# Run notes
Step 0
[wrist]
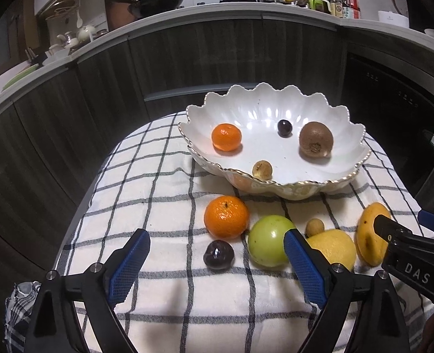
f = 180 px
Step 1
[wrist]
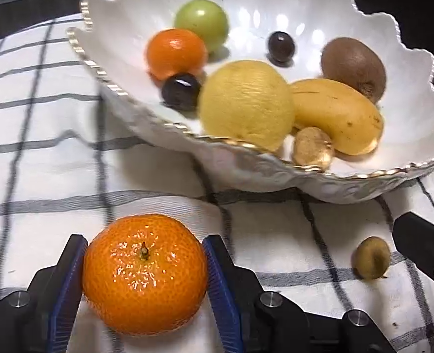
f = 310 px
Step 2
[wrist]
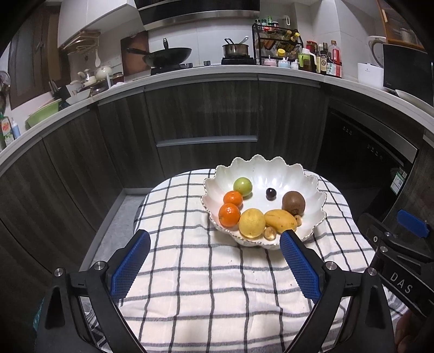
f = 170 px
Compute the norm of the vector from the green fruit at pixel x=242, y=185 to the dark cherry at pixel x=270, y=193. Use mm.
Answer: 76 mm
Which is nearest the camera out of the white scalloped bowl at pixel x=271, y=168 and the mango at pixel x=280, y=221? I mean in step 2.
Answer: The mango
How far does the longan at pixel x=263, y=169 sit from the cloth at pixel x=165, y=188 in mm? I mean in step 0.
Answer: 139 mm
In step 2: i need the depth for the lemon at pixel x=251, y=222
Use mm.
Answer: 307 mm
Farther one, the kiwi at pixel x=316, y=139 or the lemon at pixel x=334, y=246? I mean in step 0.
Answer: The kiwi
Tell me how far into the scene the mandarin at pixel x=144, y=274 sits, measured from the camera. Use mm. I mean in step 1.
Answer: 91 mm
